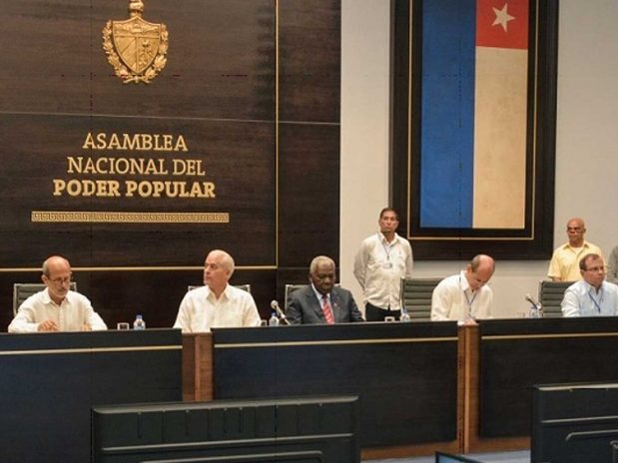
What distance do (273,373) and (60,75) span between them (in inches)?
139

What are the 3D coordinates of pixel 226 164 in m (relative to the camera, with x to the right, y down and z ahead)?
(-0.68, -0.55, 7.43)

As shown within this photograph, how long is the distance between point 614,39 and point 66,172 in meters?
5.28

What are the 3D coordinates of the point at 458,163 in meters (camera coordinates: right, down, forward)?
(1.35, -0.62, 8.23)

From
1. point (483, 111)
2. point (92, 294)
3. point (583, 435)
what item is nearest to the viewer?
point (583, 435)

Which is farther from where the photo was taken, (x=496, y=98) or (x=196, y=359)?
(x=496, y=98)

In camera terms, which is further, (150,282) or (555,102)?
(555,102)

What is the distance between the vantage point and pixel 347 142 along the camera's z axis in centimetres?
786

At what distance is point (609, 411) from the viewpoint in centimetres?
148

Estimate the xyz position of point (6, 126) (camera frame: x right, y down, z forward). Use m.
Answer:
(-2.27, -0.79, 6.80)

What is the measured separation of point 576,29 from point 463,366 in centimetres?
489

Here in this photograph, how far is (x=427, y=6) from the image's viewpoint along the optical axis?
8.08 metres

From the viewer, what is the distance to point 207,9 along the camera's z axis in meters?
7.27

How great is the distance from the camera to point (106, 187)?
280 inches

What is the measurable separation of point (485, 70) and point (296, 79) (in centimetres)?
190

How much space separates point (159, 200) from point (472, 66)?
3.14 metres

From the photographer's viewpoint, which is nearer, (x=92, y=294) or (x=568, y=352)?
(x=568, y=352)

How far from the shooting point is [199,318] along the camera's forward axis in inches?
200

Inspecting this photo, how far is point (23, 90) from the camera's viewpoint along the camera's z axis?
22.4ft

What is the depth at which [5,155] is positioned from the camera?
6.81 metres

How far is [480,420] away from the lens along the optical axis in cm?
483

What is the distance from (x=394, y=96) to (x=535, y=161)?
154cm

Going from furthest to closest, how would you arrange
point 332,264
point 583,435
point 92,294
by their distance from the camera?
point 92,294, point 332,264, point 583,435
